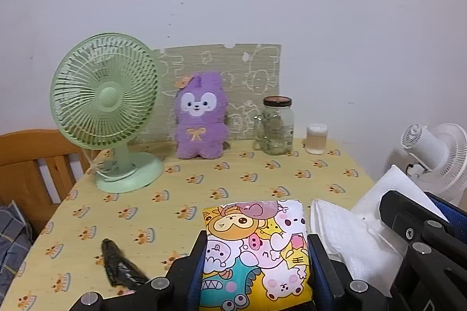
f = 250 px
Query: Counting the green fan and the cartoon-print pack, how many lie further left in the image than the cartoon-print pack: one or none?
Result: One.
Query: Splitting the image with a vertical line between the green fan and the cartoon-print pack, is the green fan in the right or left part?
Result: Left.
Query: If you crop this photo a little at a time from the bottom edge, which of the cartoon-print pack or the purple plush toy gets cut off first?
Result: The cartoon-print pack.
